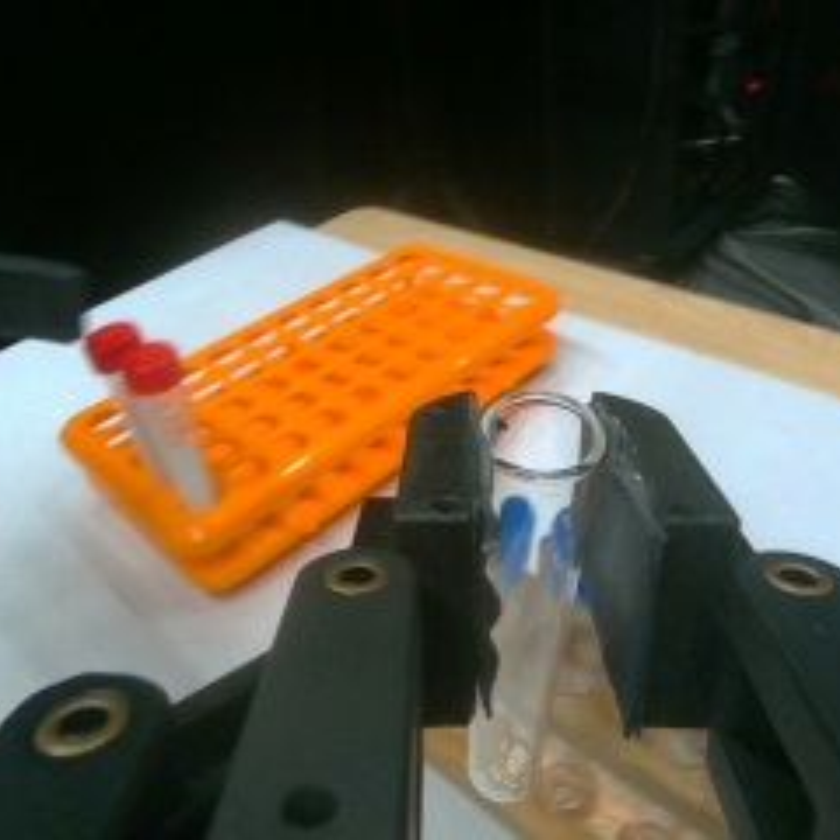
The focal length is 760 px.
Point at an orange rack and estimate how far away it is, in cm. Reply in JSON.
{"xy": [418, 330], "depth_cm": 40.0}
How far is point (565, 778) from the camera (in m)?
0.23
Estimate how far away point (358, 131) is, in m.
1.64
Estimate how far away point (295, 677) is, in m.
0.06
